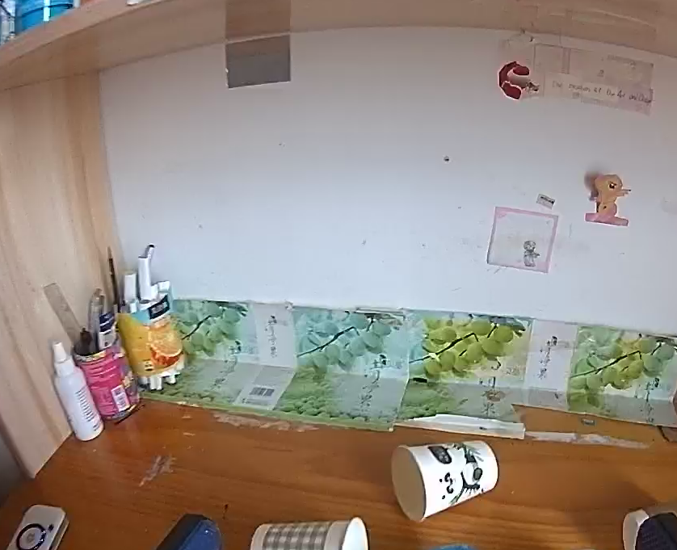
How far apart are point (518, 377) and point (273, 115) in real space, point to point? Roughly is fine. Spell it out.
forty-four centimetres
Is the camera more than 25 centimetres away from point (518, 377)? Answer yes or no.
yes
Give the depth of point (179, 178) relative to the camera. Roughly is fine. Spell it out.
sixty-two centimetres
What distance is point (540, 226) from the camera at? Roughly is fine. Spell it out.
fifty-two centimetres
Camera distance of point (273, 115)? Roughly is fine. Spell it out.
fifty-six centimetres
